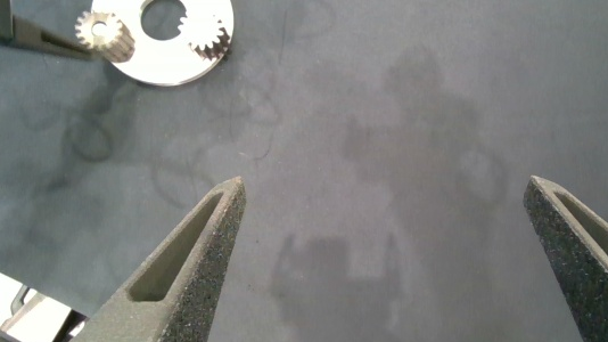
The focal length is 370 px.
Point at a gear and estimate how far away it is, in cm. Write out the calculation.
Location: (203, 30)
Edge pixels: (183, 37), (229, 37)
Apparent size = 229 - 183 = 46 px
True size: about 4.3 cm
Depth = focal length * true size / apparent size = 370 * 4.3 / 46 = 34.6 cm
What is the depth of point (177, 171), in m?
0.377
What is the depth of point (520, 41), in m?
0.411
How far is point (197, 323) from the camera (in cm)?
8.6
